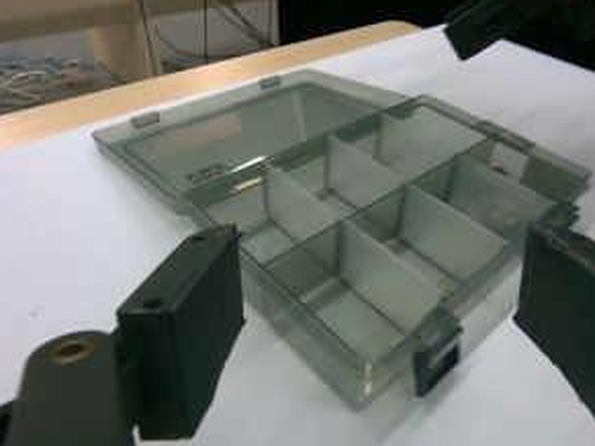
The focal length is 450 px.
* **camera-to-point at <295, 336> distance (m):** 0.20
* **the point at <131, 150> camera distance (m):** 0.32
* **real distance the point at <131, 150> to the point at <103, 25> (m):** 1.42
